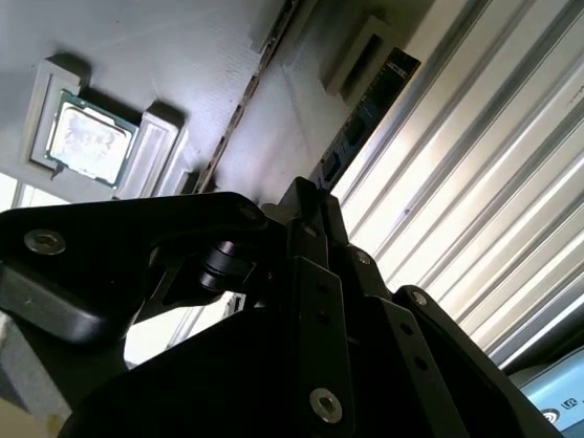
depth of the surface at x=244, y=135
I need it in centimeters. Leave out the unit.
21
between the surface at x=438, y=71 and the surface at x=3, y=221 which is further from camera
surface at x=438, y=71
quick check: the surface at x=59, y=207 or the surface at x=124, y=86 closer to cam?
surface at x=59, y=207
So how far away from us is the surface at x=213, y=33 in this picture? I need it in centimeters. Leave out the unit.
18
